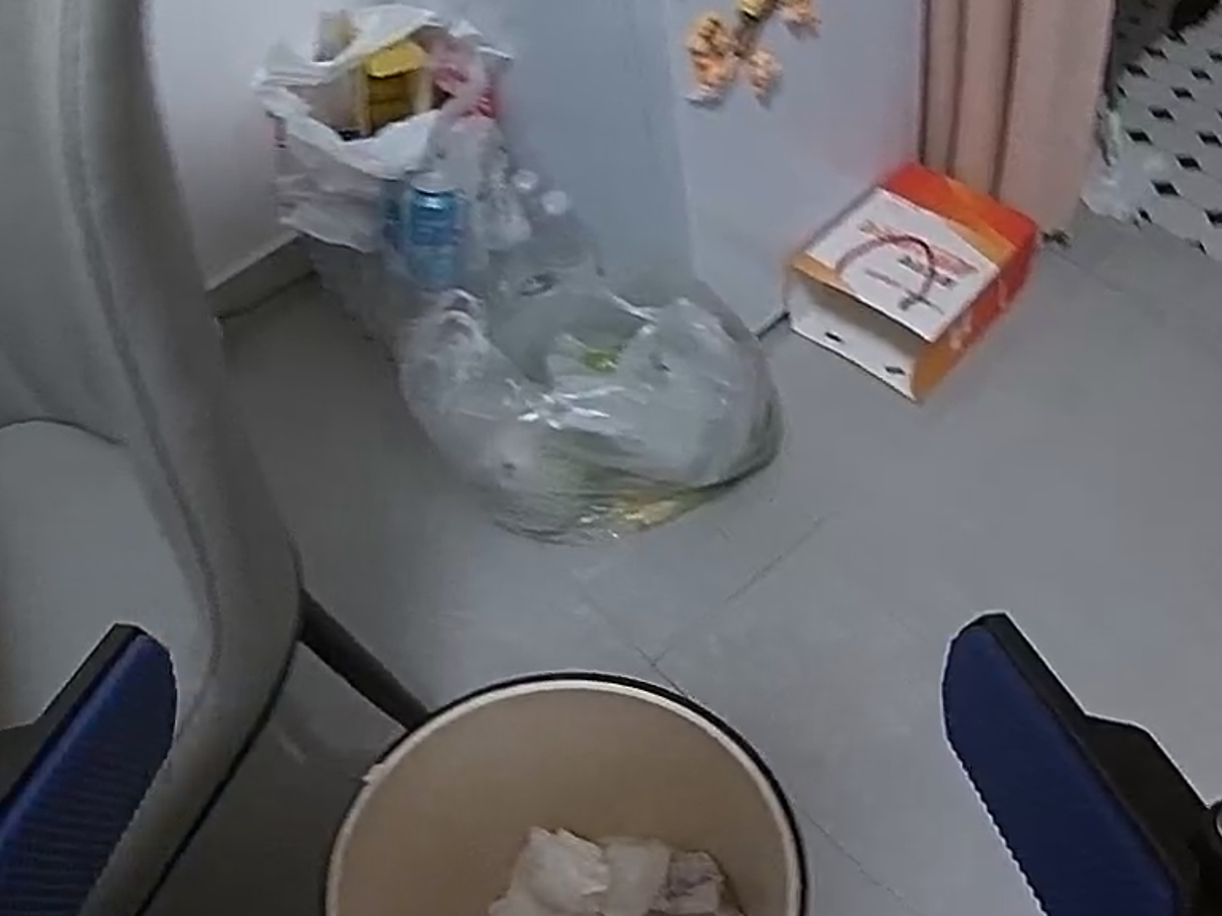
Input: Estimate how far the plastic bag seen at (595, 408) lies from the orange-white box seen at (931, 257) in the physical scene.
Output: 48.3 cm
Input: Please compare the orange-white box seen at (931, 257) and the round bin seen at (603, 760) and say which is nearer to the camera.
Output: The round bin
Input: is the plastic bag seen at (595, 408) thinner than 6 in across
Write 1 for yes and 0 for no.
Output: 0
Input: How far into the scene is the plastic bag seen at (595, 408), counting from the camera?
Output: 94.9 cm
